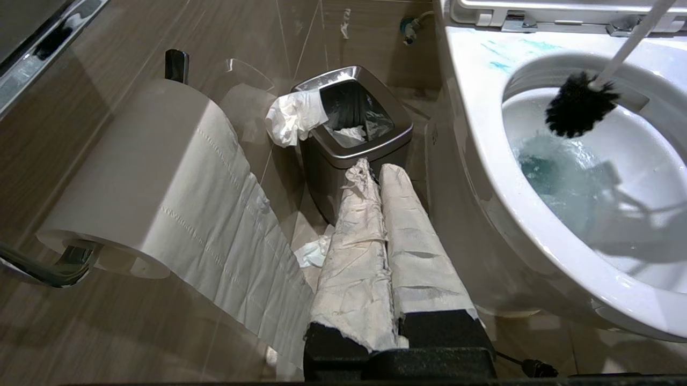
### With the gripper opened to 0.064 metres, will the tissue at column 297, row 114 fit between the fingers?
no

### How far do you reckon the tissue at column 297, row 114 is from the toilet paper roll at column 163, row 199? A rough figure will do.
0.50 metres

